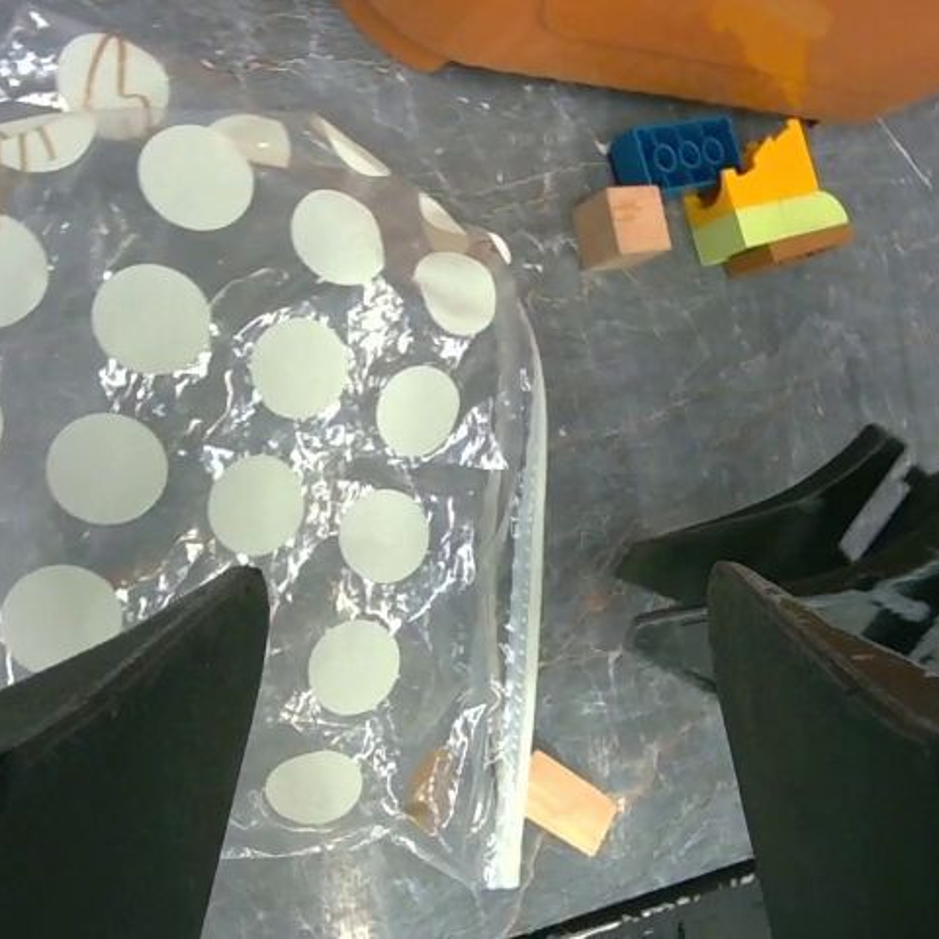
<question>If the image were mirrored left to right before planning, on which side, left or right, would the small tan wooden cube at column 623, row 233 appear?
Options: right | left</question>
<answer>left</answer>
<question>If the small tan wooden cube at column 623, row 233 were moved across to the opposite side of the gripper, which way would it go in the image, right or left?
Options: right | left</question>
<answer>left</answer>
